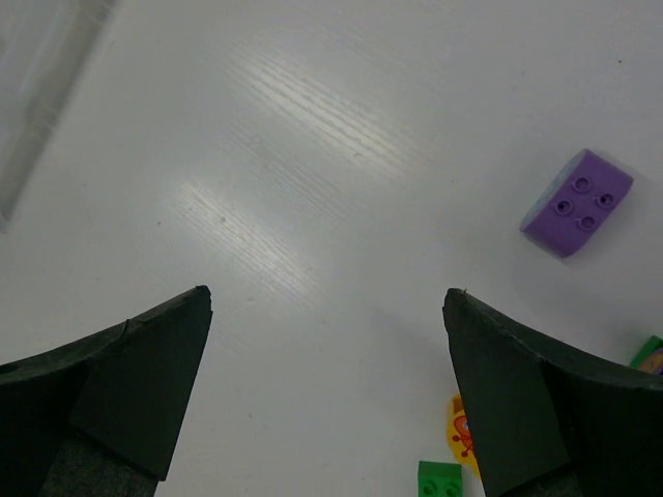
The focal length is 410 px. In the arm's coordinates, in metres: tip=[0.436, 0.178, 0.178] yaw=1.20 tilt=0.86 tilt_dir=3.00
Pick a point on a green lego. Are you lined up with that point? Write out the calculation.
Green lego: pixel (440, 478)
Spot straight below the gripper: (388, 260)
Gap right in the picture: about 0.040 m
Gap up in the picture: about -0.156 m
Picture right, in the arm's axes = (cos(yaw), sin(yaw)) = (cos(1.20), sin(1.20)) = (0.362, 0.932)
Picture up, in the arm's axes = (-sin(yaw), cos(yaw)) = (-0.932, 0.362)
Move = gap right * picture right + gap up * picture up = 0.040 * (0.362, 0.932) + (-0.156) * (-0.932, 0.362) = (0.160, -0.019) m
Goal = tip + move = (0.436, 0.178) + (0.160, -0.019) = (0.596, 0.159) m
Length of the move = sqrt(0.160^2 + (-0.019)^2) = 0.161 m
Lined up (within 0.02 m)? 0.161 >= 0.02, so no
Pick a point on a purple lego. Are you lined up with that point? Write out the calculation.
Purple lego: pixel (591, 186)
Spot straight below the gripper: (388, 260)
Gap right in the picture: about 0.124 m
Gap up in the picture: about 0.049 m
Picture right, in the arm's axes = (cos(yaw), sin(yaw)) = (cos(1.20), sin(1.20)) = (0.362, 0.932)
Picture up, in the arm's axes = (-sin(yaw), cos(yaw)) = (-0.932, 0.362)
Move = gap right * picture right + gap up * picture up = 0.124 * (0.362, 0.932) + 0.049 * (-0.932, 0.362) = (-0.001, 0.133) m
Goal = tip + move = (0.436, 0.178) + (-0.001, 0.133) = (0.435, 0.311) m
Length of the move = sqrt((-0.001)^2 + 0.133^2) = 0.133 m
Lined up (within 0.02 m)? 0.133 >= 0.02, so no
